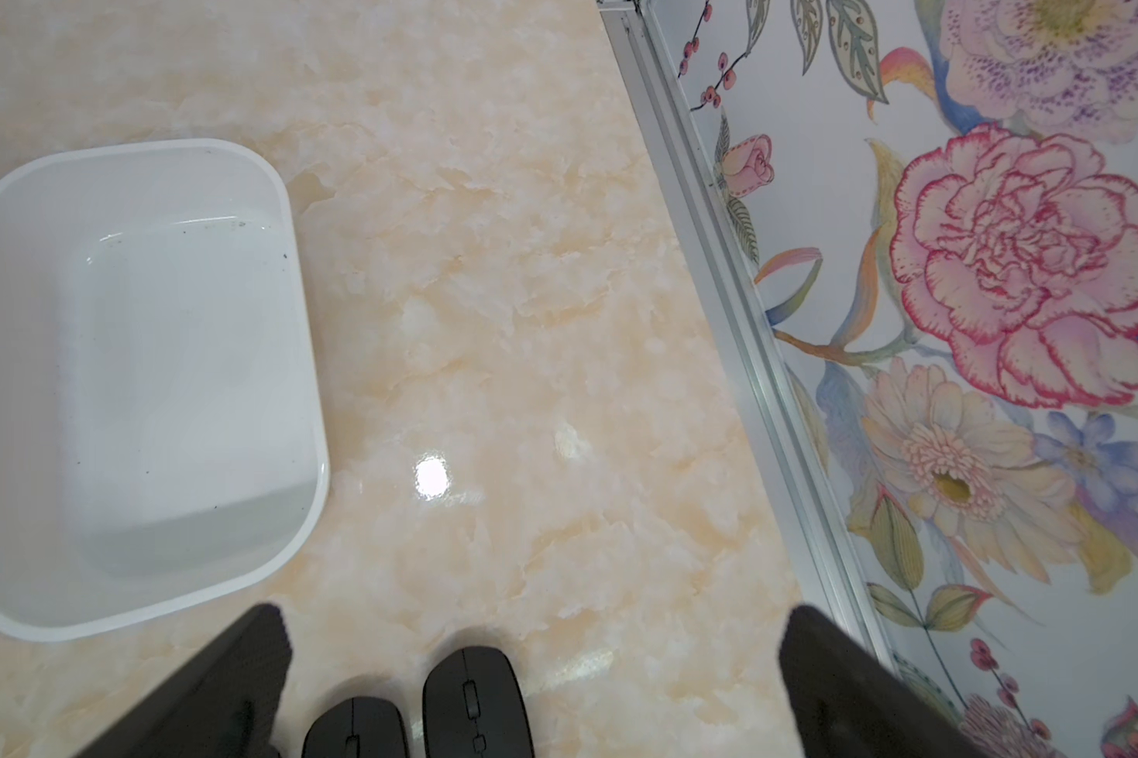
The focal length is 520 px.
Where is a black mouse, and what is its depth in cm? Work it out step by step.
Location: (476, 731)
Opposite edges: (425, 748), (530, 733)
Apparent size = √((530 - 425)² + (748 - 733)²) = 106 px
Actual size ≈ 5.8 cm
Distance from the camera = focal length · actual size / apparent size = 520 · 5.8 / 106 = 28.5 cm
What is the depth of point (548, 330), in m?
0.393
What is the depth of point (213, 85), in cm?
40.4
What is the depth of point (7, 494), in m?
0.267
